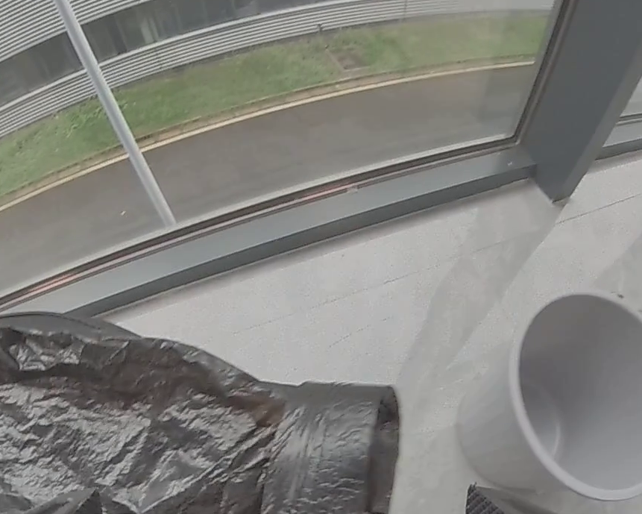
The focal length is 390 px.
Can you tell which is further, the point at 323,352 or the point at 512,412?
the point at 323,352

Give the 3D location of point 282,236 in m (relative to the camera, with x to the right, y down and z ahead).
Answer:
(-0.062, -0.034, 0.643)

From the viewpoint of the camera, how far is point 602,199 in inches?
29.96

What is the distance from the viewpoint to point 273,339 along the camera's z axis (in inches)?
23.14

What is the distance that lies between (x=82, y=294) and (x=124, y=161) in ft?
0.811

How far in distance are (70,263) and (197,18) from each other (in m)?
0.435

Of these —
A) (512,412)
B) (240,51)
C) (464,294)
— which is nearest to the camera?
(512,412)

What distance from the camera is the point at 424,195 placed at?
2.290ft

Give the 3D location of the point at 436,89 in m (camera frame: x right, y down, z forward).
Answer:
(0.200, -0.287, 0.639)

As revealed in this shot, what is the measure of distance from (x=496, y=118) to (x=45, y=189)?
2.655 feet

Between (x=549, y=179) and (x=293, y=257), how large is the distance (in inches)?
20.49

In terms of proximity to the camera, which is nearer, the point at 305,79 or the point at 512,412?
the point at 512,412

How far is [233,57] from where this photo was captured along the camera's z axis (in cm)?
45.9

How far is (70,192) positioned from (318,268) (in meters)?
0.405

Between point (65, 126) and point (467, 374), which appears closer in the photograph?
point (65, 126)

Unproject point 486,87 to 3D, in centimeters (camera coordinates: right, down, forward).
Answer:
(30.8, -31.5, 67.6)

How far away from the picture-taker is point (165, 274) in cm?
59.8

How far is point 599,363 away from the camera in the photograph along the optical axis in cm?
42.6

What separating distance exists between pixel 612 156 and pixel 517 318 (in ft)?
1.840

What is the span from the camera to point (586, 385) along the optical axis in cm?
45.4

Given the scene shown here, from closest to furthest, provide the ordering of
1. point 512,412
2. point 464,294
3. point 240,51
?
point 512,412 < point 240,51 < point 464,294

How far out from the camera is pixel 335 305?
619 millimetres

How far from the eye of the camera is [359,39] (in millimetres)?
513
